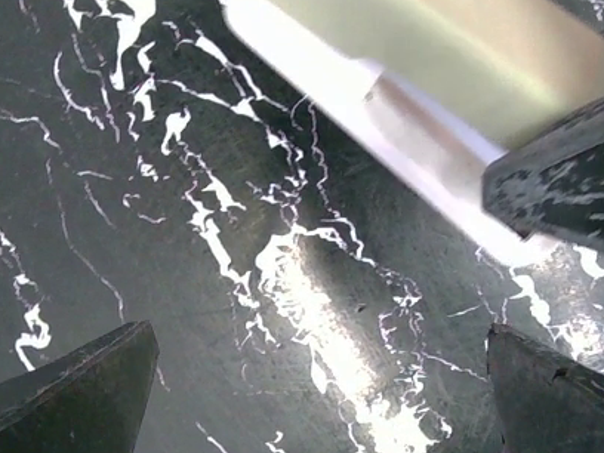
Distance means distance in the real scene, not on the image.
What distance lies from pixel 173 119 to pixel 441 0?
198 millimetres

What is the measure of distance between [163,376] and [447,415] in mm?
150

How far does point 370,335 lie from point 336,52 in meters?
0.19

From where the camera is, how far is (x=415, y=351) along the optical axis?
0.947ft

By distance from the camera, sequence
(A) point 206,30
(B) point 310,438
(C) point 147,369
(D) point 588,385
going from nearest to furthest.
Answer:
(D) point 588,385
(C) point 147,369
(A) point 206,30
(B) point 310,438

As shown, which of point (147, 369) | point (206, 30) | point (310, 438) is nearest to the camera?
point (147, 369)

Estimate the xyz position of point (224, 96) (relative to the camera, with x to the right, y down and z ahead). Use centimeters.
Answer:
(-3.7, -6.1, 28.1)

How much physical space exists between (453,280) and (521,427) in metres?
0.17

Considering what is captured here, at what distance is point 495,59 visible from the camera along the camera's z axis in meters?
0.11

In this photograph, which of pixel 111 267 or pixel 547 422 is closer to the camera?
pixel 547 422

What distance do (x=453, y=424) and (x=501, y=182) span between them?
0.21 meters

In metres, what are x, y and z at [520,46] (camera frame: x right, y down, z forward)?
(0.040, -0.033, 0.107)

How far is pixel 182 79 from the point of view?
0.923 feet

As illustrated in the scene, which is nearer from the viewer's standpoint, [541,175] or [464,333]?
[541,175]

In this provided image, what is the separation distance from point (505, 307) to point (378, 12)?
0.21 metres

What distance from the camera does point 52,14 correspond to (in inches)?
11.13

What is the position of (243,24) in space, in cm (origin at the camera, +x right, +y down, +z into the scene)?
(-1.3, -4.6, 13.4)

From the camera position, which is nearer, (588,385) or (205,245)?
(588,385)

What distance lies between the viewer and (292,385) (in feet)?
0.97

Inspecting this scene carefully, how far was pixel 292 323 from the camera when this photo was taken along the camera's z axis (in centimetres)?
29.2

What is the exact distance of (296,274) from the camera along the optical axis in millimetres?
289

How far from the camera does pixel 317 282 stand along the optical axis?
288 mm

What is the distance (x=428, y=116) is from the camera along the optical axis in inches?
4.88
